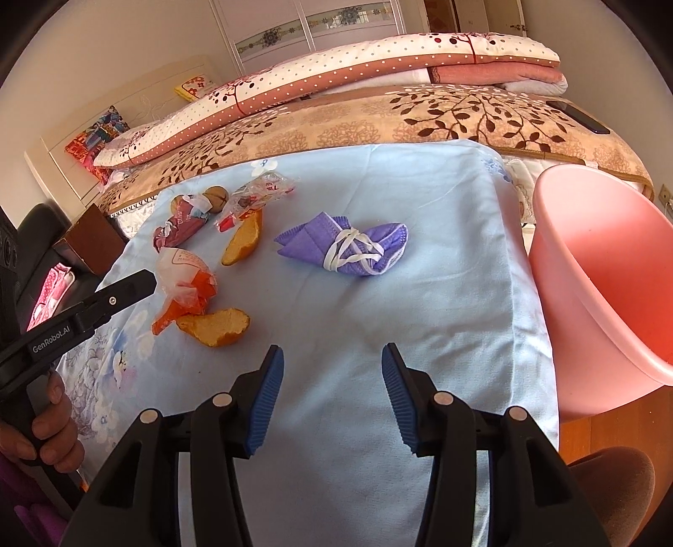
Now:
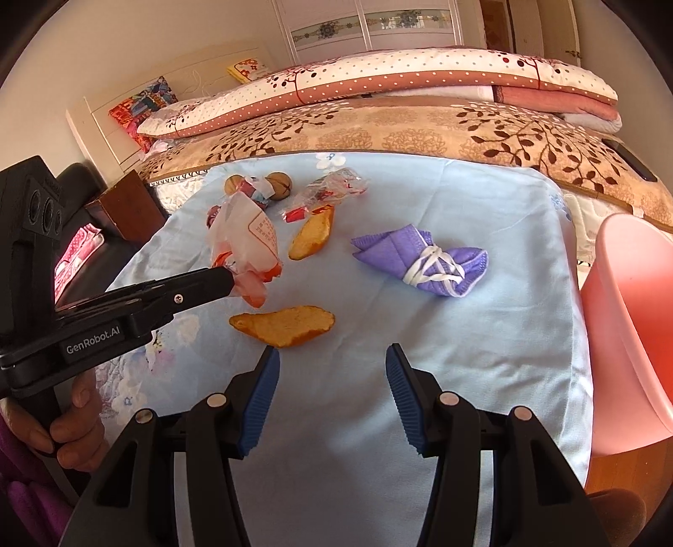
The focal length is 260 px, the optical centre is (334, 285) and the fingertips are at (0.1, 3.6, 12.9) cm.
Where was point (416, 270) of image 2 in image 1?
[333, 255]
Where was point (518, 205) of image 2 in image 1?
[448, 175]
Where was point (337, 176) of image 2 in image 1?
[259, 180]
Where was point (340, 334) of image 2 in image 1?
[269, 328]
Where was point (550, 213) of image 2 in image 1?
[482, 177]
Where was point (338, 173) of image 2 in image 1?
[260, 178]
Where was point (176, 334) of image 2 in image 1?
[136, 351]
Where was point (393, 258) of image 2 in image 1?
[311, 248]
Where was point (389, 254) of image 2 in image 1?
[306, 244]
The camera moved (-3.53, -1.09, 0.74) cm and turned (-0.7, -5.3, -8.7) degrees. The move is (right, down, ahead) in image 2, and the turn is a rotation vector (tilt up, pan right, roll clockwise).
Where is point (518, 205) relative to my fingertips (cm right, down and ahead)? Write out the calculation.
Same point in image 1: (448, 175)
Lens distortion: too large to triangulate
Estimated depth ≈ 19.9 cm
Right of the camera ≈ 18.1 cm
Down from the camera ≈ -7.9 cm
Offset = (right, down, depth) - fingertips = (18.1, -7.9, 19.9) - (0.1, 3.6, 12.9) = (18.0, -11.5, 7.0) cm
If I closed now, would that point be between the fingertips? no
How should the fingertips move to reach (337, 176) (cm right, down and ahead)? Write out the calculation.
Same point in image 1: (259, 180)
Lens distortion: too large to triangulate
Estimated depth ≈ 21.3 cm
Right of the camera ≈ 0.3 cm
Down from the camera ≈ -9.6 cm
Offset = (right, down, depth) - fingertips = (0.3, -9.6, 21.3) - (0.1, 3.6, 12.9) = (0.2, -13.2, 8.4) cm
If I closed now, would that point be between the fingertips? no
